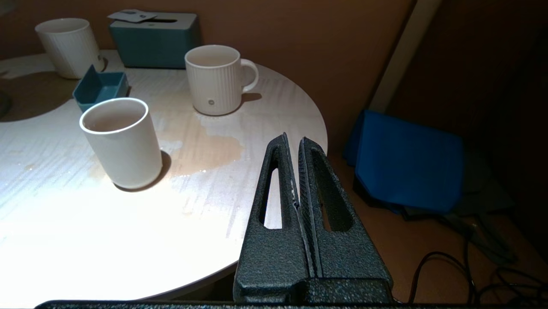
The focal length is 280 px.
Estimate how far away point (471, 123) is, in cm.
79.7
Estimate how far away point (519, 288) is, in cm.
57.8
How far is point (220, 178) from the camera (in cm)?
39.4
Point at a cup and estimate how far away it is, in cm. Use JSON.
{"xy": [210, 77], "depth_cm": 45.6}
